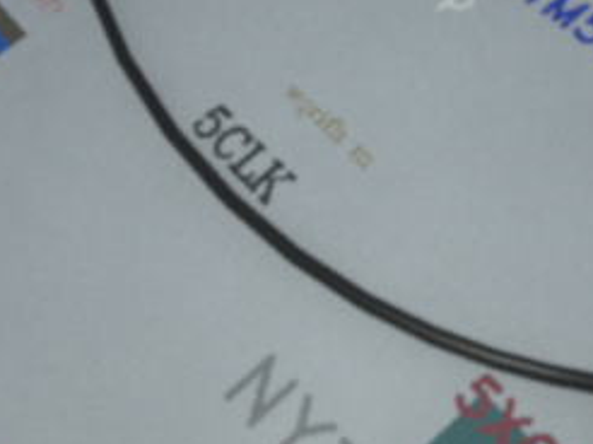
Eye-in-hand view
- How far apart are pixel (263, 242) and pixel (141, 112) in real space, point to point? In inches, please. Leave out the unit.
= 3.2
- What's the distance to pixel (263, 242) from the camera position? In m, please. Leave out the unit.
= 0.275
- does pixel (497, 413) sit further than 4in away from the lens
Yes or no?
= yes
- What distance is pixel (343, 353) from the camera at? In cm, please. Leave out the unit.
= 24.9
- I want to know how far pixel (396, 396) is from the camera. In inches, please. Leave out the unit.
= 9.4
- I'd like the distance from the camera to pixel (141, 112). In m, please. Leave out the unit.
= 0.316
